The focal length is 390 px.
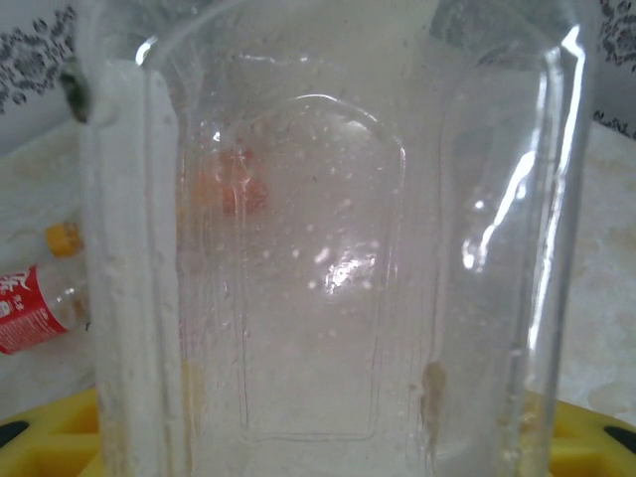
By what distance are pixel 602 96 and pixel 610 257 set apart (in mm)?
293

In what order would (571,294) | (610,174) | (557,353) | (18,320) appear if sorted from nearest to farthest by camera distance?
1. (18,320)
2. (557,353)
3. (571,294)
4. (610,174)

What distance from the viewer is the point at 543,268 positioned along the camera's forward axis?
39.9 centimetres

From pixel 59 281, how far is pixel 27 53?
0.919 feet

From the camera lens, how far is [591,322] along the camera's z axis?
366 millimetres

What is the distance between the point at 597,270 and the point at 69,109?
0.63 metres

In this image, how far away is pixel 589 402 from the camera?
327 mm

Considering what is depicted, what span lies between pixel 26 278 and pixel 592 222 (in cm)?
55.0

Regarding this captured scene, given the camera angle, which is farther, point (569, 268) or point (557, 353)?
point (569, 268)

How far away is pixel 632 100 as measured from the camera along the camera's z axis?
0.54 m

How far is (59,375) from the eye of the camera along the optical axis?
0.32 metres

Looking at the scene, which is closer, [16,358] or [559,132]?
[16,358]

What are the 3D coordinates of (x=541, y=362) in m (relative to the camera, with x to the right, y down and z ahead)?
(0.208, 0.109, 0.351)

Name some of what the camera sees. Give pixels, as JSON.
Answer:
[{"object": "clear plastic bottle", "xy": [328, 278]}]

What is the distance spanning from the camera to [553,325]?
0.37m

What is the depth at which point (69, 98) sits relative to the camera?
0.46m

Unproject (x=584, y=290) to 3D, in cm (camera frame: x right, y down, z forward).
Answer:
(27.1, 4.8, 38.3)

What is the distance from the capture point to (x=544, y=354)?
13.92 inches
